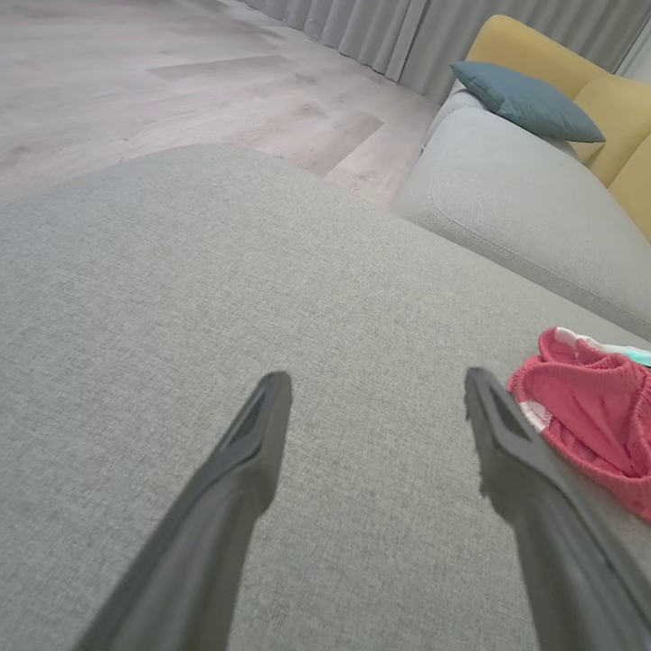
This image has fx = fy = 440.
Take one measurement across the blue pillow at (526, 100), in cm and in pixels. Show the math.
Physical span ≈ 65.0 cm
Endpoints: (454, 63), (604, 141)
Apparent span = √((604 − 454)² + (141 − 63)²) = 169 px
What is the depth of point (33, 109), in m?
1.016
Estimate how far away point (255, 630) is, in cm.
15.0
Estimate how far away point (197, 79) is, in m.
1.615
